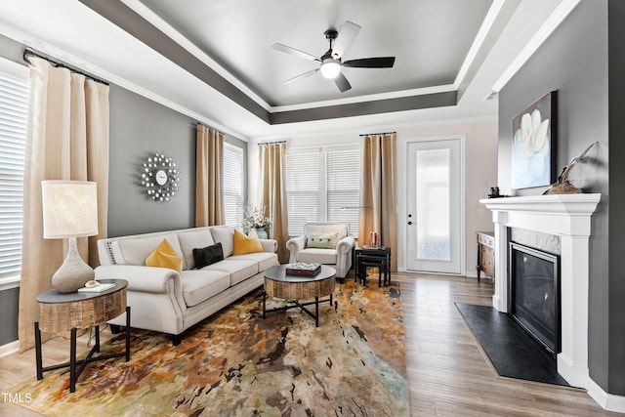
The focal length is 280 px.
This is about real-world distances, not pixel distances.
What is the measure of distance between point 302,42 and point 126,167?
2.46 meters

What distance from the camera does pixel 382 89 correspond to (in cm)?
426

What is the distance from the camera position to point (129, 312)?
2256mm

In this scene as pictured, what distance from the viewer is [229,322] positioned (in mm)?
2904

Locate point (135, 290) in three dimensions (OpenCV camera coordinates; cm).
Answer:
(-162, 75, 255)

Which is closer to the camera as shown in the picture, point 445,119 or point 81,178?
point 81,178

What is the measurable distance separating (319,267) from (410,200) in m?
2.58

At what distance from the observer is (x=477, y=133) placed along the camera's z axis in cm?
465

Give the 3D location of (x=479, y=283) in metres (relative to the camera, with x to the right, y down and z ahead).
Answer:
(2.54, 1.15, 4.27)

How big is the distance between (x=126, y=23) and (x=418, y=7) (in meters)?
2.51

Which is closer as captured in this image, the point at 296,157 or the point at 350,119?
the point at 350,119

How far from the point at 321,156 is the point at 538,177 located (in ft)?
11.9

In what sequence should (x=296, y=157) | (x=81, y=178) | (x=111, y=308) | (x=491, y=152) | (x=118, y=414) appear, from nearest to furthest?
(x=118, y=414) → (x=111, y=308) → (x=81, y=178) → (x=491, y=152) → (x=296, y=157)

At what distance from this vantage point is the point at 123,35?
2.34 metres

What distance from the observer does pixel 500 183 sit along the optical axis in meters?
3.42

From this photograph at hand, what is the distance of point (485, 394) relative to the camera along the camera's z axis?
183 cm

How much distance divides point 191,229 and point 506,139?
13.8 feet

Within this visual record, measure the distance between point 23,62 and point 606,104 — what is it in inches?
173

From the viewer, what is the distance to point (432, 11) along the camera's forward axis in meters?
2.56

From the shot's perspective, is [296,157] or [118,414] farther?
[296,157]

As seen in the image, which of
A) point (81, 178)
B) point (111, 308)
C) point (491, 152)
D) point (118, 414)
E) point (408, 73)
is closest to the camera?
point (118, 414)

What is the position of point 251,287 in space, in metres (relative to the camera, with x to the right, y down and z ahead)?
(-0.81, 1.04, 3.69)

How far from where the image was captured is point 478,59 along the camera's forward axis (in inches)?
119
